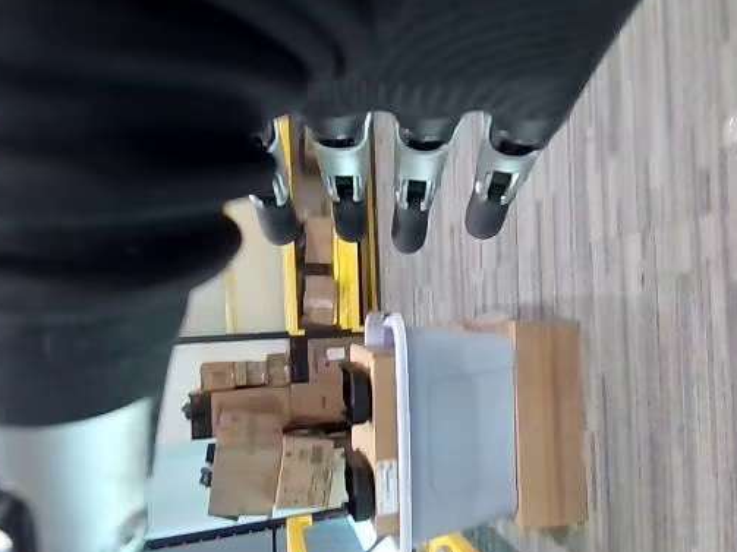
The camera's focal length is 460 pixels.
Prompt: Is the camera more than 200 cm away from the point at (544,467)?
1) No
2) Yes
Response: 1) No

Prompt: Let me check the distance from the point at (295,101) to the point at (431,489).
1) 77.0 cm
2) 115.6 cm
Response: 2) 115.6 cm

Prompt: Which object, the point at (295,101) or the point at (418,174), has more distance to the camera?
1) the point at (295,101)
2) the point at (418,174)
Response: 2) the point at (418,174)

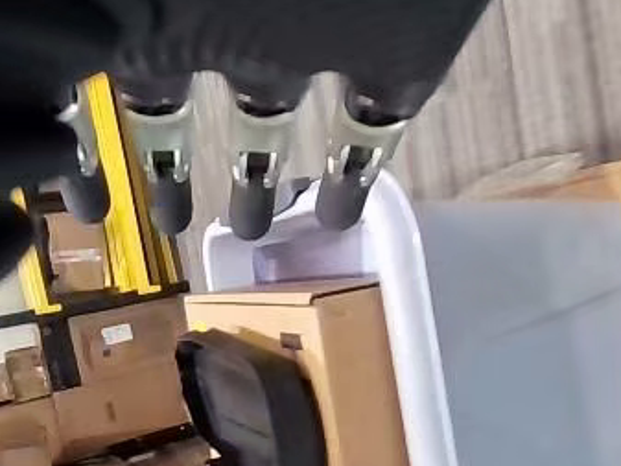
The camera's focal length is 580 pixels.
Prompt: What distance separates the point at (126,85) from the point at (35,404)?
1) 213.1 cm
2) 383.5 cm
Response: 1) 213.1 cm

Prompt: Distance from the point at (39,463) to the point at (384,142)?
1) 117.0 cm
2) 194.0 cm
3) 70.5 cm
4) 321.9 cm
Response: 2) 194.0 cm

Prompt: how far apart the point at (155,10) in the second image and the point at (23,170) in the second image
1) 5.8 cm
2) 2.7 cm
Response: 2) 2.7 cm

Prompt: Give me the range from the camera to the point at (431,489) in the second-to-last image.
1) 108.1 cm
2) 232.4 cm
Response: 1) 108.1 cm

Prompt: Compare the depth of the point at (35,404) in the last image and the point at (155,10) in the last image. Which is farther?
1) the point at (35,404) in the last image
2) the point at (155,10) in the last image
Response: 1) the point at (35,404) in the last image

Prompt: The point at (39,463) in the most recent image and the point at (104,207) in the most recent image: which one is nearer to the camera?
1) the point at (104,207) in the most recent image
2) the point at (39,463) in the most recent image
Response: 1) the point at (104,207) in the most recent image

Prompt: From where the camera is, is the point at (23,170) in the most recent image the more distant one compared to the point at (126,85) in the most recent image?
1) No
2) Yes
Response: 1) No

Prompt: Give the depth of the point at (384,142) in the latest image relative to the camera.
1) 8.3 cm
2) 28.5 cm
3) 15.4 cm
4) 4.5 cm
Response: 3) 15.4 cm

